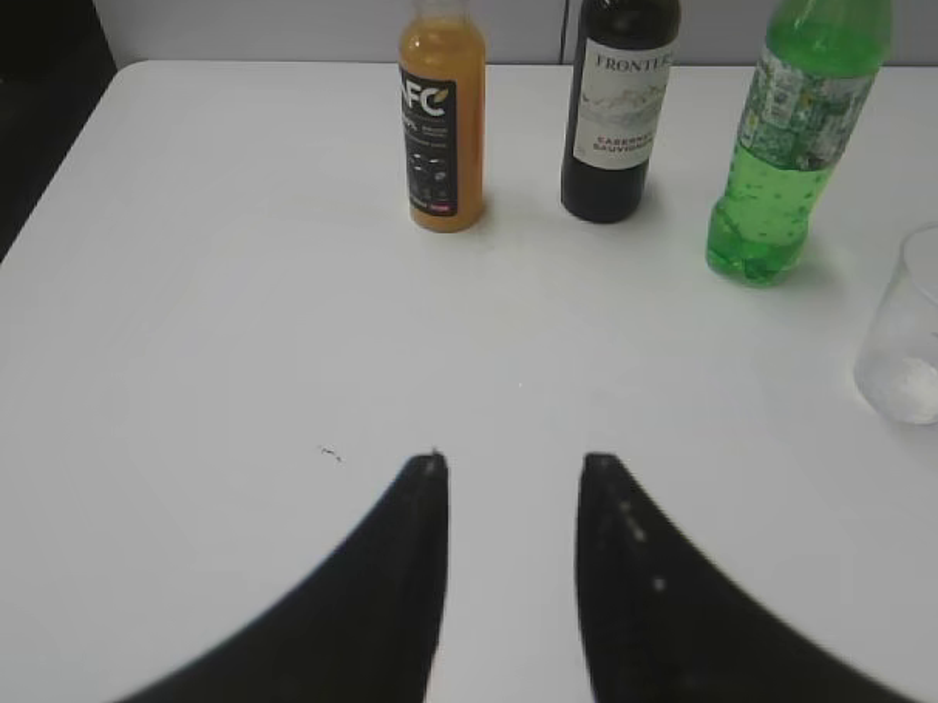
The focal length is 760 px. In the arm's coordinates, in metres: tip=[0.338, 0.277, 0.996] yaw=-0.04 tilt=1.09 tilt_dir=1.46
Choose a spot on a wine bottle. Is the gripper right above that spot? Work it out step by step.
Wine bottle: pixel (621, 107)
Going straight down, the gripper lands: below the image
Offset right in the image ≈ 0.090 m
Offset up in the image ≈ 0.353 m
Image right, in the arm's axes = (cos(yaw), sin(yaw)) = (cos(-0.04), sin(-0.04)) = (0.999, -0.040)
Image up, in the arm's axes = (-sin(yaw), cos(yaw)) = (0.040, 0.999)
Move = offset right * image right + offset up * image up = 0.090 * (0.999, -0.040) + 0.353 * (0.040, 0.999) = (0.104, 0.349) m
New position = tip + move = (0.338, 0.277) + (0.104, 0.349) = (0.442, 0.626) m
Distance to move = sqrt(0.104^2 + 0.349^2) = 0.364 m
Lined up (within 0.02 m)? 0.364 >= 0.02, so no
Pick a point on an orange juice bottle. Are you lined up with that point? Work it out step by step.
Orange juice bottle: pixel (439, 124)
Going straight down, the gripper lands: below the image
Offset right in the image ≈ -0.021 m
Offset up in the image ≈ 0.343 m
Image right, in the arm's axes = (cos(yaw), sin(yaw)) = (cos(-0.04), sin(-0.04)) = (0.999, -0.040)
Image up, in the arm's axes = (-sin(yaw), cos(yaw)) = (0.040, 0.999)
Move = offset right * image right + offset up * image up = -0.021 * (0.999, -0.040) + 0.343 * (0.040, 0.999) = (-0.007, 0.343) m
New position = tip + move = (0.338, 0.277) + (-0.007, 0.343) = (0.331, 0.620) m
Distance to move = sqrt((-0.007)^2 + 0.343^2) = 0.343 m
Lined up (within 0.02 m)? 0.343 >= 0.02, so no
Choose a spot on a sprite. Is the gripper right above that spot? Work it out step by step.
Sprite: pixel (793, 130)
Going straight down, the gripper lands: below the image
Offset right in the image ≈ 0.170 m
Offset up in the image ≈ 0.295 m
Image right, in the arm's axes = (cos(yaw), sin(yaw)) = (cos(-0.04), sin(-0.04)) = (0.999, -0.040)
Image up, in the arm's axes = (-sin(yaw), cos(yaw)) = (0.040, 0.999)
Move = offset right * image right + offset up * image up = 0.170 * (0.999, -0.040) + 0.295 * (0.040, 0.999) = (0.182, 0.288) m
New position = tip + move = (0.338, 0.277) + (0.182, 0.288) = (0.520, 0.565) m
Distance to move = sqrt(0.182^2 + 0.288^2) = 0.341 m
Lined up (within 0.02 m)? 0.341 >= 0.02, so no
